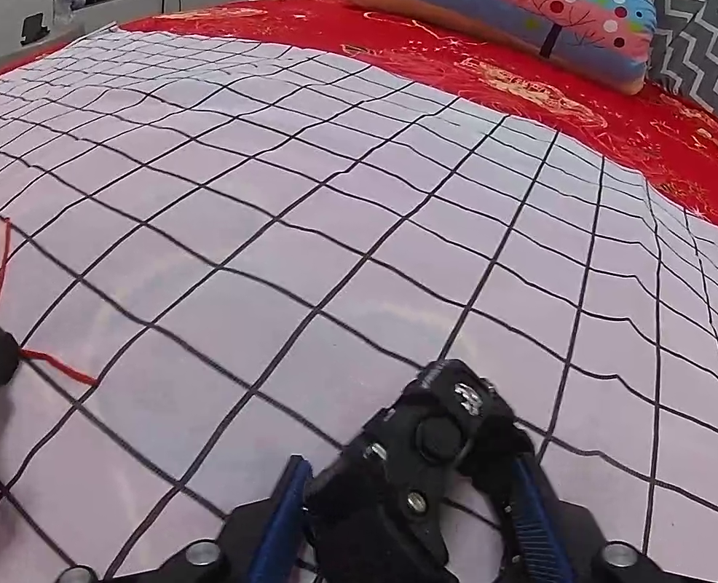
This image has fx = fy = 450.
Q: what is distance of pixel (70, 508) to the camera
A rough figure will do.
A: 4 inches
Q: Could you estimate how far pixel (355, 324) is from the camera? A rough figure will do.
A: 6 inches
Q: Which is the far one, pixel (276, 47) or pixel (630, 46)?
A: pixel (630, 46)
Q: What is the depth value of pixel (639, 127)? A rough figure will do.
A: 22 inches
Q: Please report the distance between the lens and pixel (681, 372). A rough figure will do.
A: 7 inches
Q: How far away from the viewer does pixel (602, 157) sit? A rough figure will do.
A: 14 inches
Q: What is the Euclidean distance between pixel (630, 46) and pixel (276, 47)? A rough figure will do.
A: 24 inches
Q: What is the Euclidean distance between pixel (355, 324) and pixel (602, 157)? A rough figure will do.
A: 13 inches
